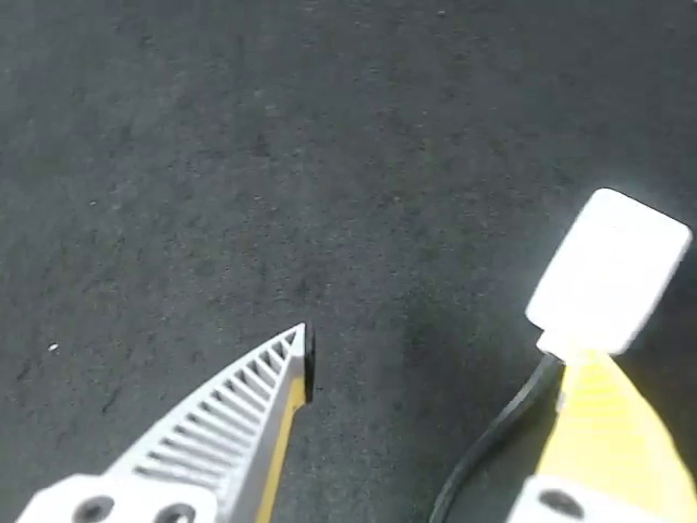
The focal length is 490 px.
The range from the camera to point (407,180) is 197 mm.
Relative to the camera, point (612,45) sits at a depth of 201 mm.
In this image, the depth of point (540,445) is roughly 162 mm.
The distance from the camera to point (81,19) is 251 mm.
The distance between the lens and point (228,321) is 191 mm.
